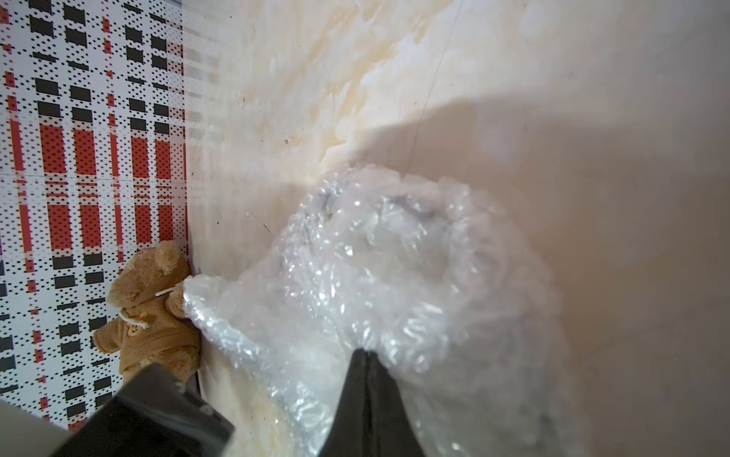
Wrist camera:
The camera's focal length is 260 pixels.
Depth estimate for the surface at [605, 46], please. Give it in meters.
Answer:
about 0.065 meters
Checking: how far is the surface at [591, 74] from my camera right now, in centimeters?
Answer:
about 6.7 centimeters
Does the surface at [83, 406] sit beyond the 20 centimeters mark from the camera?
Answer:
yes
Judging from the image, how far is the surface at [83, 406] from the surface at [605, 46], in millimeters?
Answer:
about 797 millimeters
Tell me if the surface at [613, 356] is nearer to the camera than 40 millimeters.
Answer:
no
